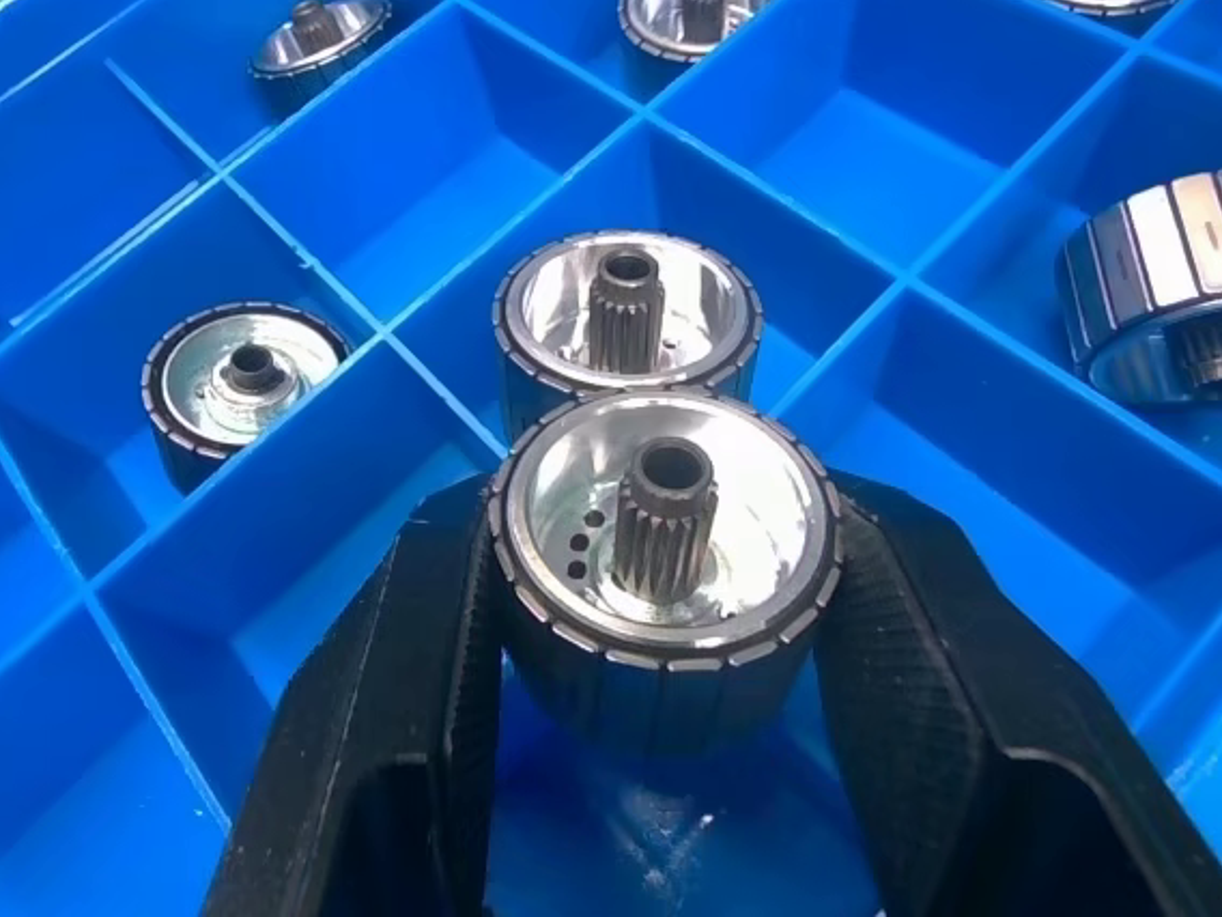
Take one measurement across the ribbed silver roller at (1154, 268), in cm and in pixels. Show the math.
Physical size ≈ 3.2 cm
Endpoints: (1154, 188), (1154, 403)
Size in the image = 403 - 188 = 215 px
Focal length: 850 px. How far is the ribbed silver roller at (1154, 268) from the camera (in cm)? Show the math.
Depth = focal length · physical size / size in the image = 850 · 3.2 / 215 = 12.7 cm
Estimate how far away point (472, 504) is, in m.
0.09
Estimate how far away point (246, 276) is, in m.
0.16
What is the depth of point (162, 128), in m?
0.17
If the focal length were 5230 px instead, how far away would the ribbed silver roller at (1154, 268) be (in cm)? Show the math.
Depth = focal length · physical size / size in the image = 5230 · 3.2 / 215 = 77.8 cm
